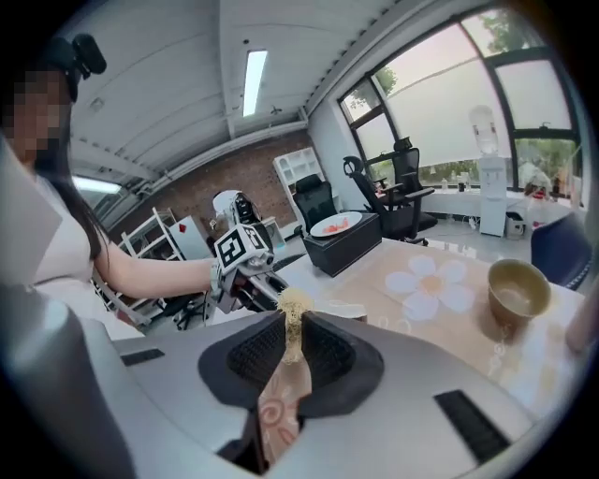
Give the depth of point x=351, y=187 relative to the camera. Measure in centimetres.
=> The distance from the camera to point x=351, y=187 is 286.3 centimetres.
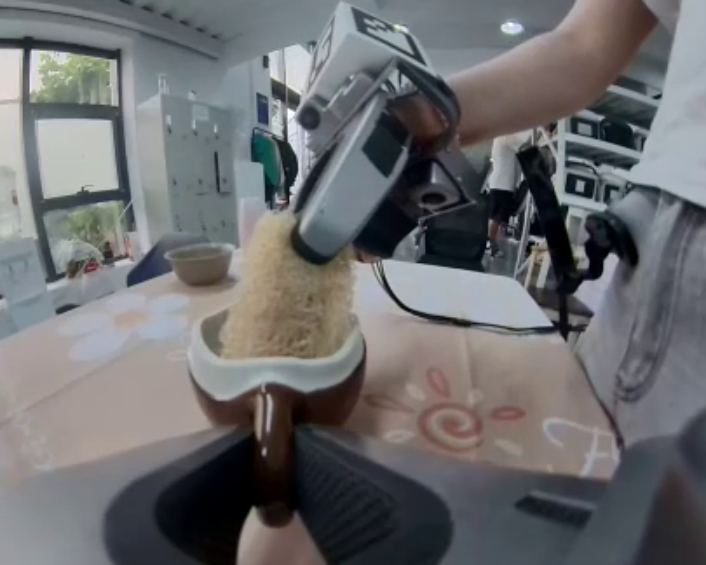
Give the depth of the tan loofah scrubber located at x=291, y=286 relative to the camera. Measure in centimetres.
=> The distance from the camera to the tan loofah scrubber located at x=291, y=286 is 10.9 centimetres.
